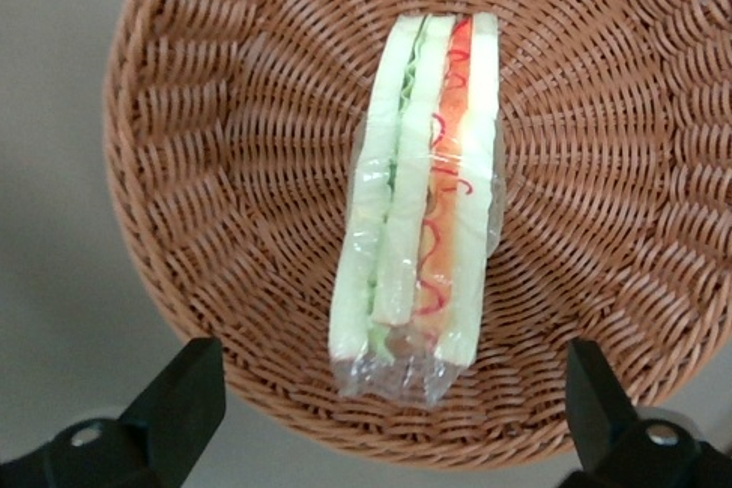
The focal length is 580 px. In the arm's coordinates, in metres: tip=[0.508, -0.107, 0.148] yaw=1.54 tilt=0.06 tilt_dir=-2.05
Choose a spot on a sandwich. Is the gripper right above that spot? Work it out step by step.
Sandwich: pixel (426, 198)
Going straight down, the gripper lands at: (407, 320)
Gap right in the picture ~ 0.004 m
Gap up in the picture ~ 0.034 m
Picture right, in the arm's axes = (cos(yaw), sin(yaw)) = (cos(1.54), sin(1.54)) = (0.031, 1.000)
Picture up, in the arm's axes = (-sin(yaw), cos(yaw)) = (-1.000, 0.031)
Move = gap right * picture right + gap up * picture up = 0.004 * (0.031, 1.000) + 0.034 * (-1.000, 0.031) = (-0.034, 0.005) m
Goal = tip + move = (0.508, -0.107) + (-0.034, 0.005) = (0.474, -0.102) m
Length of the move = sqrt((-0.034)**2 + 0.005**2) = 0.034 m
Lined up (within 0.02 m)? 0.034 >= 0.02, so no
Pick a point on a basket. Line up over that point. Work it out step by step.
Basket: pixel (641, 95)
Going straight down, the gripper lands at: (407, 320)
Gap right in the picture ~ 0.100 m
Gap up in the picture ~ 0.067 m
Picture right, in the arm's axes = (cos(yaw), sin(yaw)) = (cos(1.54), sin(1.54)) = (0.031, 1.000)
Picture up, in the arm's axes = (-sin(yaw), cos(yaw)) = (-1.000, 0.031)
Move = gap right * picture right + gap up * picture up = 0.100 * (0.031, 1.000) + 0.067 * (-1.000, 0.031) = (-0.064, 0.102) m
Goal = tip + move = (0.508, -0.107) + (-0.064, 0.102) = (0.444, -0.005) m
Length of the move = sqrt((-0.064)**2 + 0.102**2) = 0.120 m
Lined up to begin with (within 0.02 m)? 0.120 >= 0.02, so no
